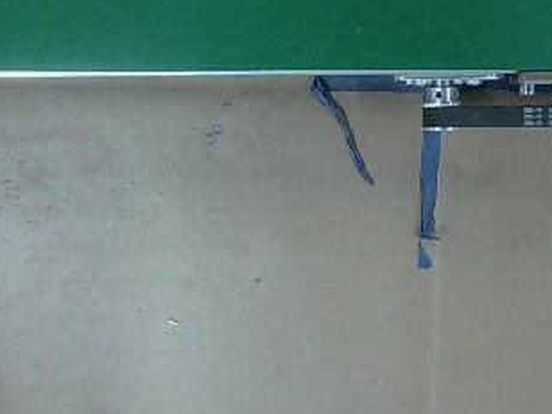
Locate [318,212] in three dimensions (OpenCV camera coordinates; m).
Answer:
(0.023, 0.003, 0.455)

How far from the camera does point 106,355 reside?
1.580 ft

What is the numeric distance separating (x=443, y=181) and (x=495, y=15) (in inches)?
4.27

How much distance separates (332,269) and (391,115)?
3.58 inches

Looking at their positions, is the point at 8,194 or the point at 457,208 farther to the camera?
the point at 8,194

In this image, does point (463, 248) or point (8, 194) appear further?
point (8, 194)

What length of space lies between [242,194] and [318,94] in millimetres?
69

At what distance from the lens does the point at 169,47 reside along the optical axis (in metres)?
0.385

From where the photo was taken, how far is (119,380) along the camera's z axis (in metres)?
0.482

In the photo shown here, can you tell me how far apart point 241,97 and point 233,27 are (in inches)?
3.00

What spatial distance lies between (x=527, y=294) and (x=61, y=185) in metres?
0.263

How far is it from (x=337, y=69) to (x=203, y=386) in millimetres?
204

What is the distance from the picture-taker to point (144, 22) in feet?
1.264

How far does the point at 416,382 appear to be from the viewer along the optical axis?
1.509ft

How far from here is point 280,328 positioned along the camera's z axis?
467mm

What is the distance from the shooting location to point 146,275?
47.3 centimetres

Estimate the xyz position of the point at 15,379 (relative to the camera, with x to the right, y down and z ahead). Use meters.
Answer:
(-0.145, 0.097, 0.490)

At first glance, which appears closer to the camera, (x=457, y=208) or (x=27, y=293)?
(x=457, y=208)

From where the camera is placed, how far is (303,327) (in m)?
0.465

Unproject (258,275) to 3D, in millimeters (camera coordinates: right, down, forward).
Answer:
(-9, 38, 464)

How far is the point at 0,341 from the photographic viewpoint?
19.22 inches
